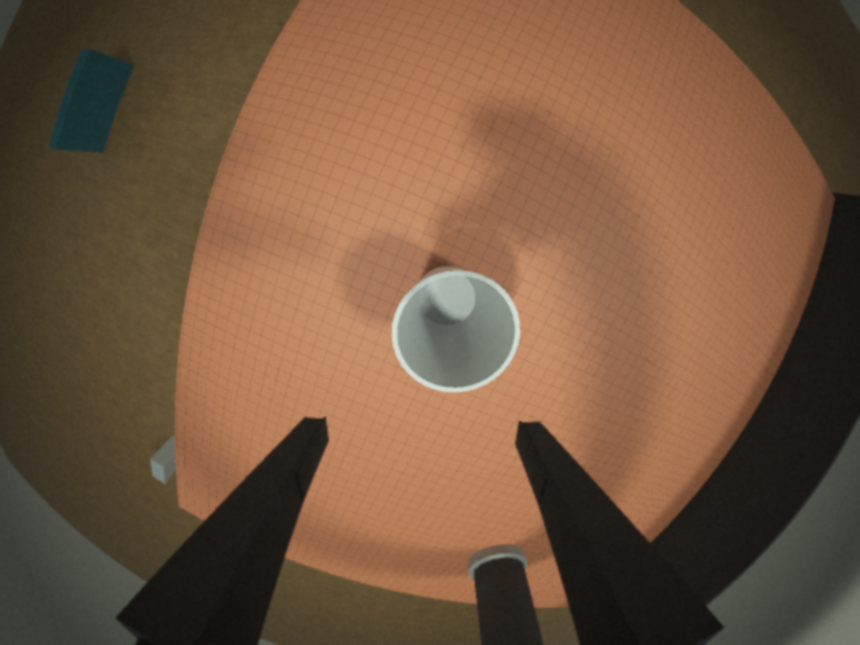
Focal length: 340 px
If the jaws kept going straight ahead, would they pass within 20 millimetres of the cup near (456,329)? nope
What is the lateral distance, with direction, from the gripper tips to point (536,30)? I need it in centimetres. 10 to the right
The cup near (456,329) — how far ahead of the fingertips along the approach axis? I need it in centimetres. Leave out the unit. 19
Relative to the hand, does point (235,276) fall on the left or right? left
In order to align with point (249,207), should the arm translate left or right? left
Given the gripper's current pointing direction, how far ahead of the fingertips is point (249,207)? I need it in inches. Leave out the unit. 8
